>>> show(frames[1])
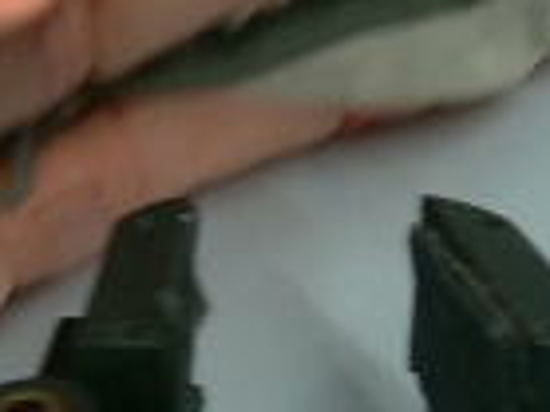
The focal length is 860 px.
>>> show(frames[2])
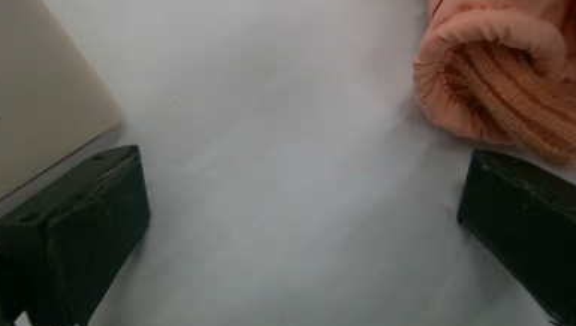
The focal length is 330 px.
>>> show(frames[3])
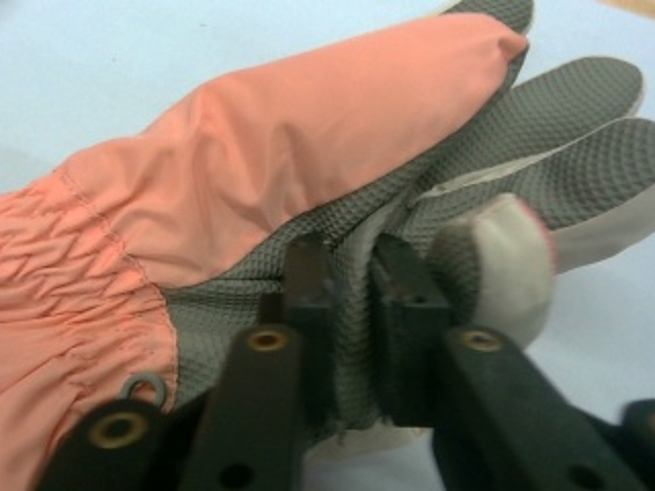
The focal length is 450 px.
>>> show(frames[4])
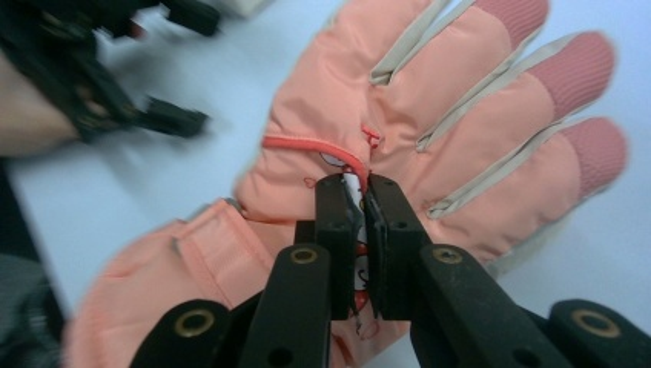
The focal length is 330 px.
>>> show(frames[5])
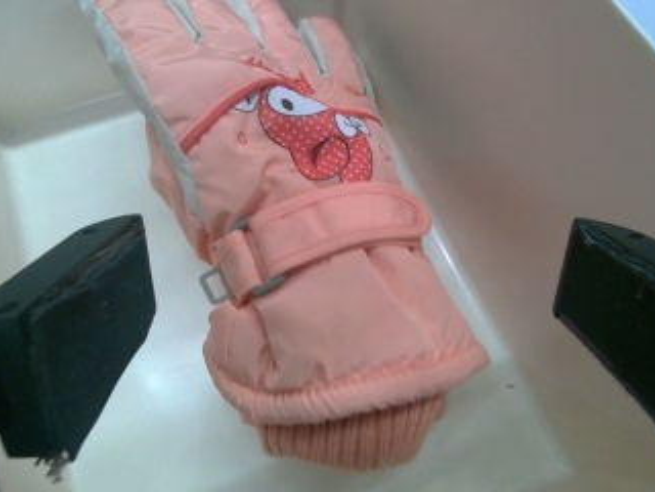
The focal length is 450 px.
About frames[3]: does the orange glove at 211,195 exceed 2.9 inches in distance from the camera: Yes.
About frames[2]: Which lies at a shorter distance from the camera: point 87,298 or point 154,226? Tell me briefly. That would be point 87,298.
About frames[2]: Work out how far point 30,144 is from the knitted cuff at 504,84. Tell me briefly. ~5.1 inches
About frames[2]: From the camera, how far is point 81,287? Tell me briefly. Maybe 2.5 inches.
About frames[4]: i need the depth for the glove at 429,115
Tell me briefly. That's 4.9 inches.
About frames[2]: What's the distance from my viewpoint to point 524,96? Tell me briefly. It's roughly 3.4 inches from the lens.
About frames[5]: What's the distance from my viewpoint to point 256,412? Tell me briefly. 5.3 inches, roughly.
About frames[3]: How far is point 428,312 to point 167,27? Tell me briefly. Around 6.1 inches, point to point.
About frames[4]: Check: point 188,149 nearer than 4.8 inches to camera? No.
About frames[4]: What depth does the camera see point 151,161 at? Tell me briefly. 9.3 inches.
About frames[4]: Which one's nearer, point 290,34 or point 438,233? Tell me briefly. point 438,233
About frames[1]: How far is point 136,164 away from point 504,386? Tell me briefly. Roughly 3.1 inches in a straight line.
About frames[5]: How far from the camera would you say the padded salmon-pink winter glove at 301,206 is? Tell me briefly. Looks like 5.7 inches.
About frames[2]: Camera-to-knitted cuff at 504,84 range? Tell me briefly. 3.2 inches, roughly.
